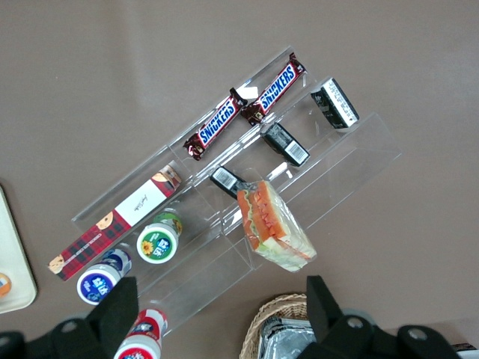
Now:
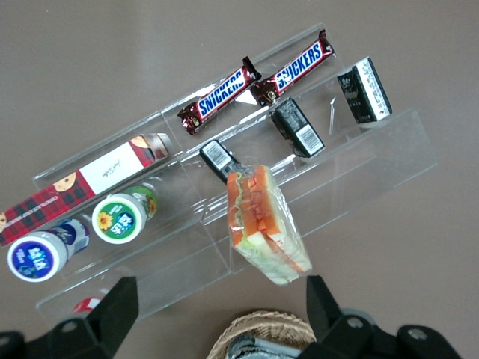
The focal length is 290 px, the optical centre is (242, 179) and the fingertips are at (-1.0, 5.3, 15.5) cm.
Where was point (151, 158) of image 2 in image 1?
[171, 189]
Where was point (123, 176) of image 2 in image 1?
[151, 208]
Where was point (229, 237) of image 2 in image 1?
[245, 239]
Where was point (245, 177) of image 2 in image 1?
[251, 193]
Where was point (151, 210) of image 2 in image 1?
[179, 230]
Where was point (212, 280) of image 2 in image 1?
[238, 278]
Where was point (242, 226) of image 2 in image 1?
[257, 234]
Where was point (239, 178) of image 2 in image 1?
[246, 194]
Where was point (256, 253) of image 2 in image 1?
[271, 252]
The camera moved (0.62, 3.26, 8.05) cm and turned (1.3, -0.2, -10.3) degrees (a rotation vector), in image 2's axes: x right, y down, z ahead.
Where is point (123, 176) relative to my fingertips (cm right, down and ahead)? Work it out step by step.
Match in image 1: (151, 208)
Lens distortion: small
Corrected for the turn = (151, 208) rotated by (-1.3, 0.2, 10.3) degrees = (148, 198)
Disparity in x = 148 - 123 = 25 px
Pixels from centre = 148 - 242 = -94 px
Depth = (focal length * move right - pixels from centre * move ahead) / disparity = (290 * 0.62 - (-94) * 8.05) / 25 = (179.8 - (-756.7)) / 25 = 936.5 / 25 = 37.5 cm
Right of the camera = (x - centre x) * depth / focal length = (123 - 242) * 37.5 / 290 = -15.4 cm
Down from the camera = (y - centre y) * depth / focal length = (176 - 179) * 37.5 / 290 = -0.4 cm
From the fingertips = (right, down, depth) - fingertips = (-15.4, -0.4, 37.5) - (-1.0, 5.3, 15.5) = (-14.4, -5.7, 22.0) cm
Would the fingertips close on that exact spot? no
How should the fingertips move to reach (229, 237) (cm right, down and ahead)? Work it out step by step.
Match in image 1: (245, 239)
Lens distortion: small
Corrected for the turn = (245, 239) rotated by (-1.3, 0.2, 10.3) degrees = (235, 246)
Disparity in y = 246 - 237 = 9 px, too small to triangulate
Depth ≈ 25.7 cm
Right of the camera = (x - centre x) * depth / focal length = (229 - 242) * 25.7 / 290 = -1.2 cm
Down from the camera = (y - centre y) * depth / focal length = (237 - 179) * 25.7 / 290 = 5.1 cm
From the fingertips = (right, down, depth) - fingertips = (-1.2, 5.1, 25.7) - (-1.0, 5.3, 15.5) = (-0.2, -0.2, 10.2) cm
Would the fingertips close on that exact spot? no
